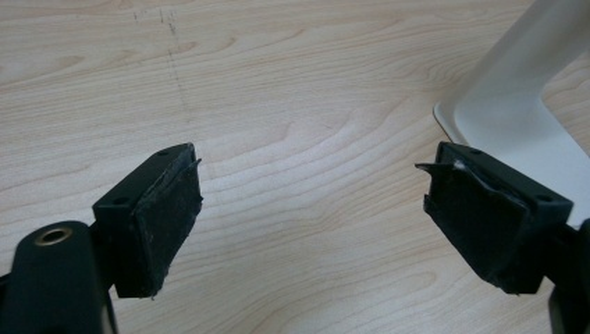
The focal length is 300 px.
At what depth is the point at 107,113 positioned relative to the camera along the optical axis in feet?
0.674

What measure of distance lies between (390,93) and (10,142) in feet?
0.893

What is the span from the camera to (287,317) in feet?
0.541

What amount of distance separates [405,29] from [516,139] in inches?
5.91

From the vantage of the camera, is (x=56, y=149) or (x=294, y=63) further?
(x=294, y=63)

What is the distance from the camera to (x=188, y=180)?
0.099 meters

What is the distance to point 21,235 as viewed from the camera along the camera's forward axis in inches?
6.37

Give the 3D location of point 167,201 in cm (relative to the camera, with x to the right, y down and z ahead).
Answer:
(-3.5, 0.9, 8.4)

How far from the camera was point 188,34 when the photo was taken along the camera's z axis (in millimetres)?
253

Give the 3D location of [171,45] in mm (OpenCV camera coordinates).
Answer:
(-100, -99, 244)

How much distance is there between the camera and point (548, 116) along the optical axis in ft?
0.857

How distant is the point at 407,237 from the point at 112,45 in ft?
0.857

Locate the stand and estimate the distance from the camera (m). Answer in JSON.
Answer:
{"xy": [514, 118], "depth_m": 0.252}

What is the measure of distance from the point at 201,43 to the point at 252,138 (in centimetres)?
10.1

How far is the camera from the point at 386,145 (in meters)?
0.232

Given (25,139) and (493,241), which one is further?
(25,139)

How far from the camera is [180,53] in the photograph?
0.241 m
